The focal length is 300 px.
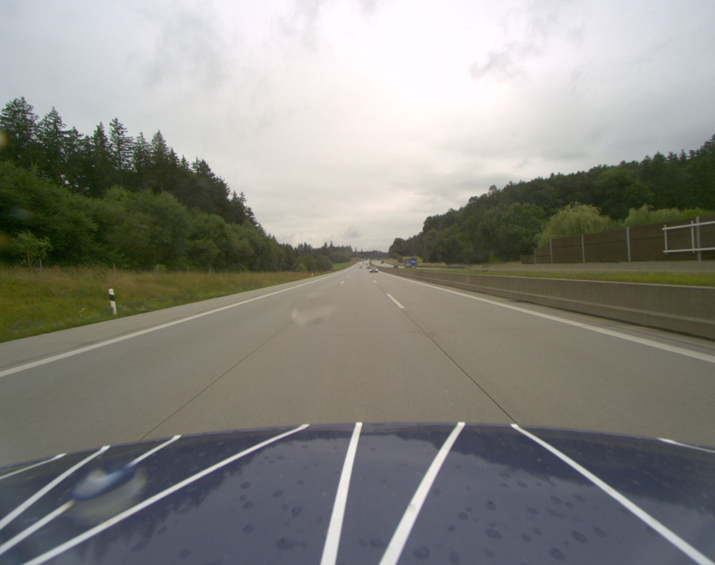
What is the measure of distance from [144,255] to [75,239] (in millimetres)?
7403

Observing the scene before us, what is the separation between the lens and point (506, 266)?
51027 mm

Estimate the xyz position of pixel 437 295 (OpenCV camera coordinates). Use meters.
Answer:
(4.18, 0.66, 15.77)

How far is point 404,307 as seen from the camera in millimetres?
12065

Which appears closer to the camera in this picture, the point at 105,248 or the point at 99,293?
the point at 99,293

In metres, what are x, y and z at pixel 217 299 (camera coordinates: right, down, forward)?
(-8.40, 1.01, 18.31)

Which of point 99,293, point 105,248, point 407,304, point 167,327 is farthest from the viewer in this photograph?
point 105,248

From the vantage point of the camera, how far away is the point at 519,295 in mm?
12364

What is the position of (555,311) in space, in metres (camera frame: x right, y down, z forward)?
(6.55, 0.94, 10.03)

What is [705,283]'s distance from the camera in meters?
7.06

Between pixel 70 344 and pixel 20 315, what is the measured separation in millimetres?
7225

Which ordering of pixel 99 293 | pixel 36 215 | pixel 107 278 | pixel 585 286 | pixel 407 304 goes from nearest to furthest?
pixel 585 286
pixel 407 304
pixel 99 293
pixel 107 278
pixel 36 215

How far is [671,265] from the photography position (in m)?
23.8

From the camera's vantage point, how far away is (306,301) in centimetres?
1538

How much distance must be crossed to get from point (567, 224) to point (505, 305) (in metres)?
49.6

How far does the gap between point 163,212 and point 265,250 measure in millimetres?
36300

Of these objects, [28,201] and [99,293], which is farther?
[28,201]

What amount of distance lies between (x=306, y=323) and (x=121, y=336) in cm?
505

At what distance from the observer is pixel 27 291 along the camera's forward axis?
14.5 meters

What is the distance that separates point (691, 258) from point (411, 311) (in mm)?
28147

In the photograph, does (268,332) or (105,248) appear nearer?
(268,332)

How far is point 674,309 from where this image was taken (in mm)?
6263

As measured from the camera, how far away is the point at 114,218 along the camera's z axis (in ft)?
116
